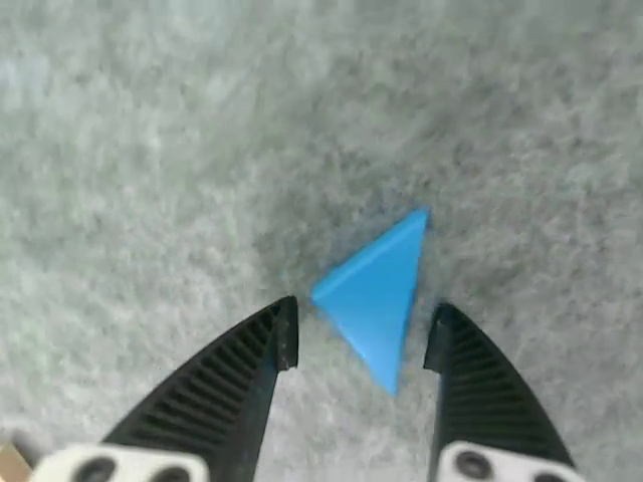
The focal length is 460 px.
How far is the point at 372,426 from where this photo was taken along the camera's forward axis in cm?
12.9

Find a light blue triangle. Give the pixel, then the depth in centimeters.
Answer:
(375,296), 11.0 centimeters

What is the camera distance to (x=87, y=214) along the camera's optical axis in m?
0.12

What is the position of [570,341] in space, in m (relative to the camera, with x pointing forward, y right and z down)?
(0.116, 0.064, 0.027)

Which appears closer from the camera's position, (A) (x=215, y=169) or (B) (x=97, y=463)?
(B) (x=97, y=463)

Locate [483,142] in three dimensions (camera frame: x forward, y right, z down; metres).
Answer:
(0.102, 0.037, -0.021)

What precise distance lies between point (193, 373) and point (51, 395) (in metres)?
0.07

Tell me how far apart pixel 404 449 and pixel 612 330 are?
0.06 metres

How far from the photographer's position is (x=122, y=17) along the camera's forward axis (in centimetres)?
9.9

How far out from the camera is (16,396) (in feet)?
0.44

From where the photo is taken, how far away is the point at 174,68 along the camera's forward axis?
10.2 cm

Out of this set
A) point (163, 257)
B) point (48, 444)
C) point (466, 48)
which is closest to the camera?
point (466, 48)

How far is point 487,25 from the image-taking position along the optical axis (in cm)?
9.4

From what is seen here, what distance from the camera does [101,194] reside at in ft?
0.37

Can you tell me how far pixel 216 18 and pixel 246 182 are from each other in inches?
1.40

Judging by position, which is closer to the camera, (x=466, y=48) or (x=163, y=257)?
(x=466, y=48)

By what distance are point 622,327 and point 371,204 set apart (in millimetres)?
70

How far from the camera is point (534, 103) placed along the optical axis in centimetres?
9.9
